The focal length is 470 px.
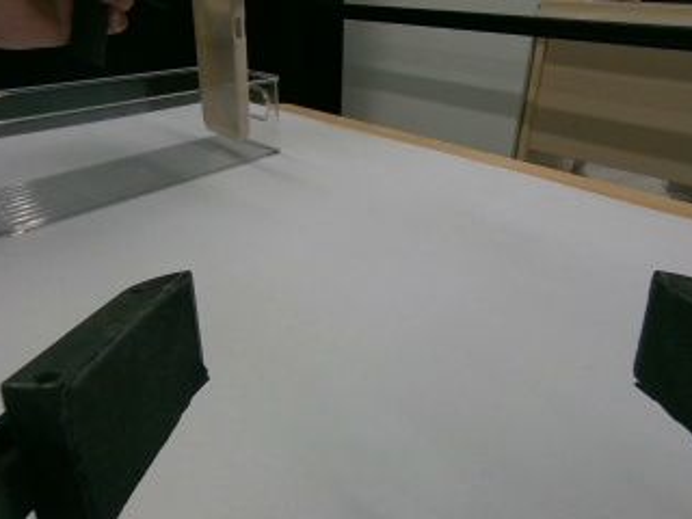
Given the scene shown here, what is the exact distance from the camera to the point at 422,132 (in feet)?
5.577

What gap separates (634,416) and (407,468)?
0.326 feet

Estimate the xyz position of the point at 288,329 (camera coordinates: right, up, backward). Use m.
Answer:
(-0.029, -0.036, -0.243)

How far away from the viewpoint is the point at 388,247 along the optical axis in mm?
315

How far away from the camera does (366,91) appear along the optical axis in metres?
1.806

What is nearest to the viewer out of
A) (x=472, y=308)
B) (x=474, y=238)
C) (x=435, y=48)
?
(x=472, y=308)

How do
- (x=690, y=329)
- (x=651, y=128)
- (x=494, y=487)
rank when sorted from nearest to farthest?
(x=690, y=329) → (x=494, y=487) → (x=651, y=128)

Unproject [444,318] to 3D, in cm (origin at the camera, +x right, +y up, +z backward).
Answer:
(5.3, -3.2, -24.7)

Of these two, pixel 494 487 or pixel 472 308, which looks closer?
pixel 494 487

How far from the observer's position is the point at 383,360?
222mm

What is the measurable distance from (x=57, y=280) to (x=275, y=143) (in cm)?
25.2

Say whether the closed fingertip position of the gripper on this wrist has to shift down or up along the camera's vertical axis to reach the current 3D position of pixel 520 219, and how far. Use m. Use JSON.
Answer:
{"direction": "up", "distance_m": 0.037}

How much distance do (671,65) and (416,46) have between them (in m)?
0.772

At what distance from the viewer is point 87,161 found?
35.7 centimetres

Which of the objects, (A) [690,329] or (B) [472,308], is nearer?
(A) [690,329]

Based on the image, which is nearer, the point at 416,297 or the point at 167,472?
the point at 167,472

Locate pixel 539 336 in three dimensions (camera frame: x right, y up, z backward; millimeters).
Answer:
(99, -39, -234)

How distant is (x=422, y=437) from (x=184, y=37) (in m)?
1.168

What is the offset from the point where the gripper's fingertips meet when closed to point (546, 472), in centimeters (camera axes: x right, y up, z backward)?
(5.8, -7.2, -5.6)

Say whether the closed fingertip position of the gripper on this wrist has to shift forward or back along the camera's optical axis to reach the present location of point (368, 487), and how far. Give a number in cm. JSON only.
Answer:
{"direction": "forward", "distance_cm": 5.4}

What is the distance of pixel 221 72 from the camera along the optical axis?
1.330 ft

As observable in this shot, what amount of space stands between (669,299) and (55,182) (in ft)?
1.242

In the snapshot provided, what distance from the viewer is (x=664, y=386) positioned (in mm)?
87

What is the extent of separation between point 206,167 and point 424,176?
0.648 ft

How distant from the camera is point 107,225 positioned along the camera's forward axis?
0.346 meters

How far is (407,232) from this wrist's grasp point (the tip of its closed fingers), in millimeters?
225

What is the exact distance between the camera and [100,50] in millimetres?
372
